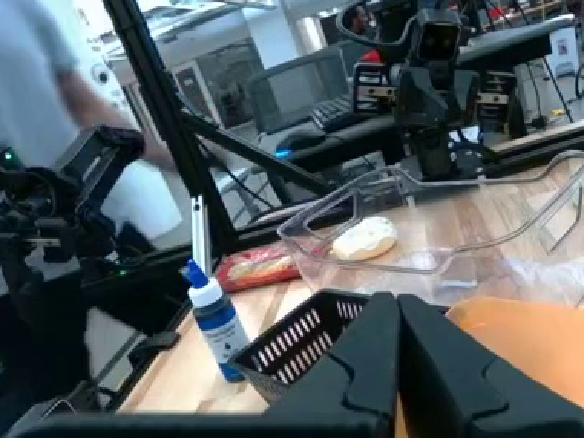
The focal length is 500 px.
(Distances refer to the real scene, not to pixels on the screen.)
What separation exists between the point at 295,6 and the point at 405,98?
450.2 cm

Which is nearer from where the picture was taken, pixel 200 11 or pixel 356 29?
pixel 356 29

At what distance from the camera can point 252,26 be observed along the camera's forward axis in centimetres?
474.3

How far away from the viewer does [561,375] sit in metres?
0.292

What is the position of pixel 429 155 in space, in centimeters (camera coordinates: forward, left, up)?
(71.0, -20.2, 9.3)

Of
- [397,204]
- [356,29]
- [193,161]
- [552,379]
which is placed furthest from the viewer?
[193,161]

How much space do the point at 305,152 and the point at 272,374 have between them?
0.768m

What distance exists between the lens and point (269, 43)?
4.788 meters

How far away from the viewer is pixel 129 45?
74.8 cm

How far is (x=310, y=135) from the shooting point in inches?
44.86

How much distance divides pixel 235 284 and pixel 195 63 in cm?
451.3

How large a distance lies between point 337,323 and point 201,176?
434 mm

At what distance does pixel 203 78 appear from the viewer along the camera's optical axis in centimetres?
488.6

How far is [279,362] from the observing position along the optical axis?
41.4 centimetres

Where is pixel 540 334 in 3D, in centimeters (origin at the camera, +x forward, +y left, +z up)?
(29.6, -15.7, -7.3)

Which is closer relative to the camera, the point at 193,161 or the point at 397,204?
the point at 397,204

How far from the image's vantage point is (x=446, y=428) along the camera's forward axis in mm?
65

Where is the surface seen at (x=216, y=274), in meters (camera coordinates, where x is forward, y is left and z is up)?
(0.721, 0.104, -0.080)

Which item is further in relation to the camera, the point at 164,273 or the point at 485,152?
the point at 164,273

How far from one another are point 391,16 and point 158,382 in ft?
1.569

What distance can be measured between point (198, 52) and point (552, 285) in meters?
4.842

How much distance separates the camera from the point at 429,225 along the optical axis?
632 millimetres

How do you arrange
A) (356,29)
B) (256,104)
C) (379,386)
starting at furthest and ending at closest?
(256,104) → (356,29) → (379,386)
